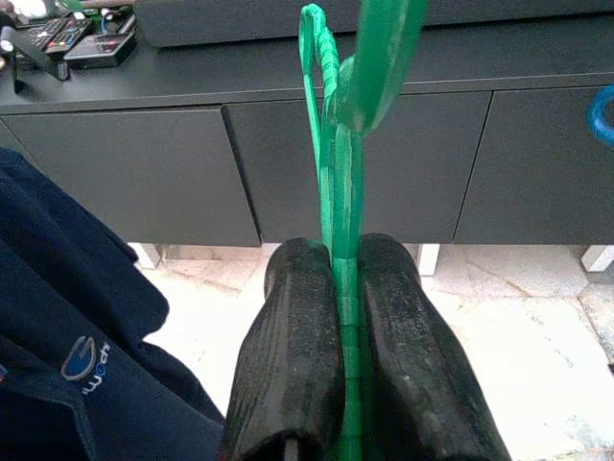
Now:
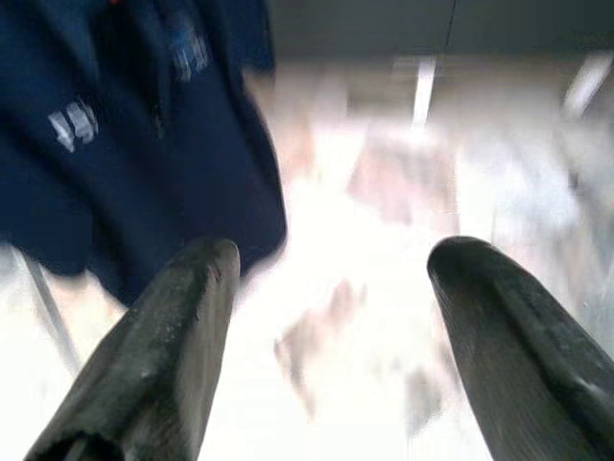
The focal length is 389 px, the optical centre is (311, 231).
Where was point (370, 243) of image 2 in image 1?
hidden
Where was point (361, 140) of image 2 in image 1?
hidden
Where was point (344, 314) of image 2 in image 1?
out of view
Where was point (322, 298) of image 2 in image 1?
out of view
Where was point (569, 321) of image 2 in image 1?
on the gripper
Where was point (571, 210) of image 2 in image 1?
out of view
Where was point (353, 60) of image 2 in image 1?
hidden
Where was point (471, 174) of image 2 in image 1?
[497, 345]
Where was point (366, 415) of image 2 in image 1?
out of view
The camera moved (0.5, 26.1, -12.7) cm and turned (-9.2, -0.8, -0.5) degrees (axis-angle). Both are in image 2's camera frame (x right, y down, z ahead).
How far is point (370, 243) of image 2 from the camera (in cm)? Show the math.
Same point in image 1: hidden, so can't triangulate
Depth ≈ 92.1 cm
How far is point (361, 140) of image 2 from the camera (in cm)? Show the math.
Same point in image 1: hidden, so can't triangulate
Depth ≈ 109.7 cm
